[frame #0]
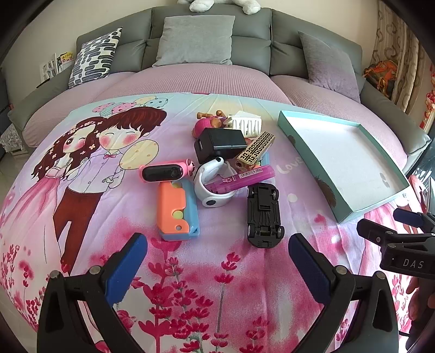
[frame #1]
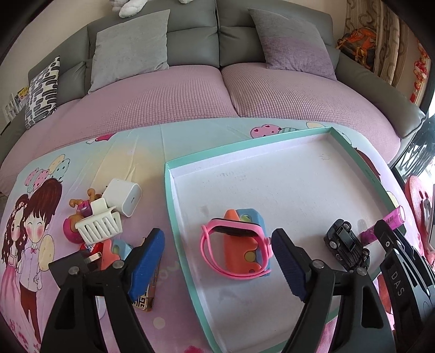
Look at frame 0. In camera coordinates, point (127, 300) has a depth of 10.9 centimeters.
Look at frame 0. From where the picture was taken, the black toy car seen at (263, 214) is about 15.8 centimeters away.
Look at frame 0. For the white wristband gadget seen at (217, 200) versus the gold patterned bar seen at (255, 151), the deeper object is the gold patterned bar.
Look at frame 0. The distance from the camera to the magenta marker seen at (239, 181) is 17.4 centimeters.
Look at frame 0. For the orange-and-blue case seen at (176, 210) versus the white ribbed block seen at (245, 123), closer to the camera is the orange-and-blue case.
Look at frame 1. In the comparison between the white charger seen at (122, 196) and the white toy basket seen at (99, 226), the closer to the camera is the white toy basket.
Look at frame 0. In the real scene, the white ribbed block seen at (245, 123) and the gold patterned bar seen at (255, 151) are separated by 5.2 centimeters, point to point.
